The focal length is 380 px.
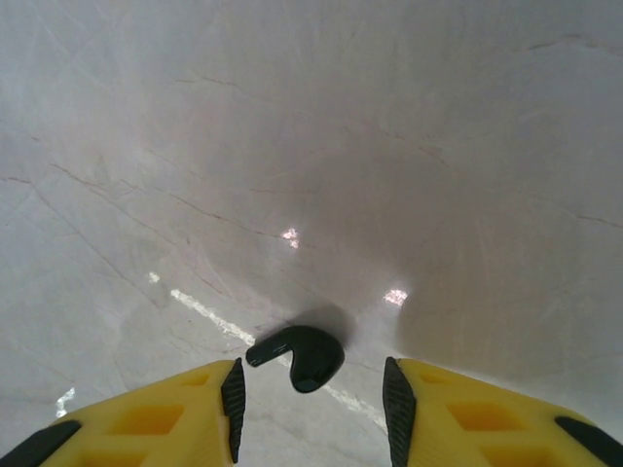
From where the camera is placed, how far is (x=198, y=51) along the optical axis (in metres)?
0.089

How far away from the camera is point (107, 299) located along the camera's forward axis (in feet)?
0.447

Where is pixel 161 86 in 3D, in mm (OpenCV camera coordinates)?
(-37, -37, 96)

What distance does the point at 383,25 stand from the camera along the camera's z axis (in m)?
0.073

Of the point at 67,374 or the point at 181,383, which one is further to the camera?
the point at 67,374

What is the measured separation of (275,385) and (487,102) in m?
0.099

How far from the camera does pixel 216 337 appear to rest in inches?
4.84

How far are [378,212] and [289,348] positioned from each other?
0.151 feet

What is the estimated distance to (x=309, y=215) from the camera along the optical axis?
95mm

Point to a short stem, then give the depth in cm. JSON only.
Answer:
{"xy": [300, 355], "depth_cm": 10.0}

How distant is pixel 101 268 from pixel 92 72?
64 millimetres

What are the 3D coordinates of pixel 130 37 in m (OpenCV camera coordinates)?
(-0.043, -0.049, 0.094)

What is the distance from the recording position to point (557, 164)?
0.234 ft

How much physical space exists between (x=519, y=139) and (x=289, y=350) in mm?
76

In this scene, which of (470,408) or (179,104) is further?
(179,104)

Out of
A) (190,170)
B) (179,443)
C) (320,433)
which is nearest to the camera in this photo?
(179,443)

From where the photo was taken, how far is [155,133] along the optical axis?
0.102 metres

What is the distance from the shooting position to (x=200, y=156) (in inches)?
3.91
